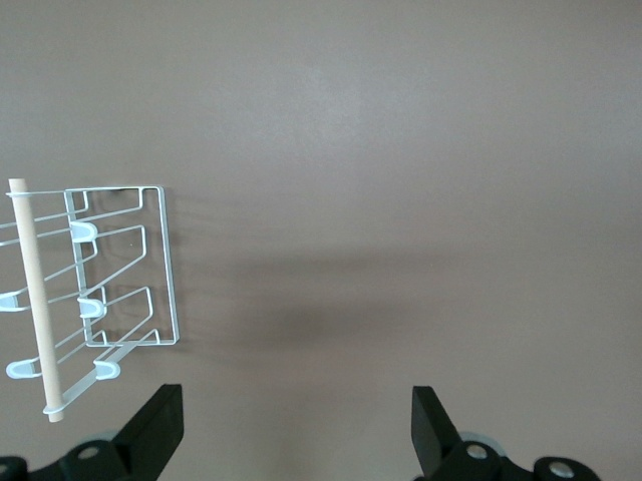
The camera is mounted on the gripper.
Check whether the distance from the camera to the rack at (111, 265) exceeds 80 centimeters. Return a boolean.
false
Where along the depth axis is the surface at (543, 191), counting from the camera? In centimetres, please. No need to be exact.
52 centimeters
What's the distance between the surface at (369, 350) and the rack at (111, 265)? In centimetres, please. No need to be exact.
39 centimeters
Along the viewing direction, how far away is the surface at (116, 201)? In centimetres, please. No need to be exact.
53 centimeters
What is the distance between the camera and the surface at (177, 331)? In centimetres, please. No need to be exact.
56 centimeters
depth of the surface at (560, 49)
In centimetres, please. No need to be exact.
49 centimeters
